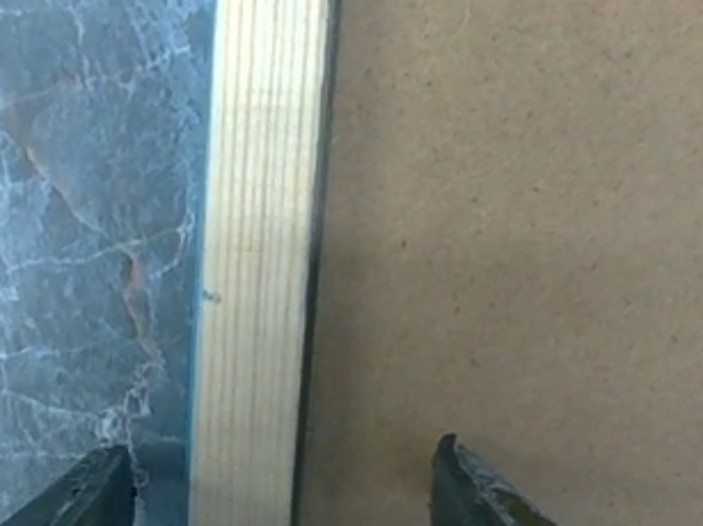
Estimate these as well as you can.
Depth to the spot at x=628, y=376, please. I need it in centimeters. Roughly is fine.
15 cm.
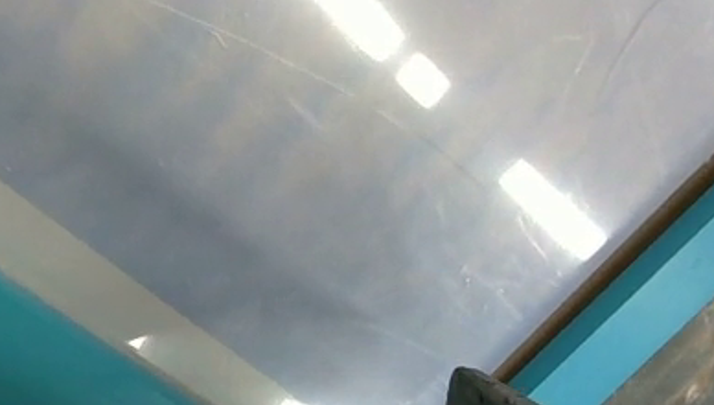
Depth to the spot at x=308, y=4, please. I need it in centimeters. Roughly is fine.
14 cm.
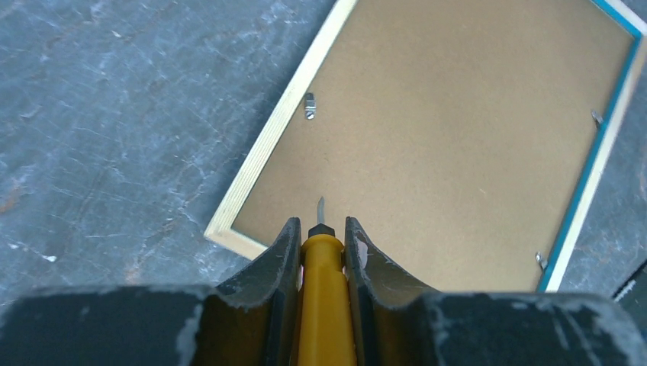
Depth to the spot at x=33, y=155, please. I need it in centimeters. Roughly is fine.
24 cm.
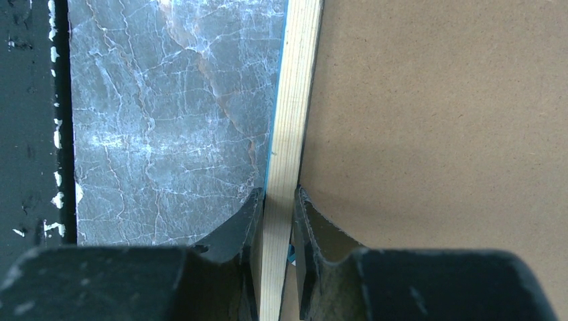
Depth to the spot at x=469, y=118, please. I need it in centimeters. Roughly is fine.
15 cm.
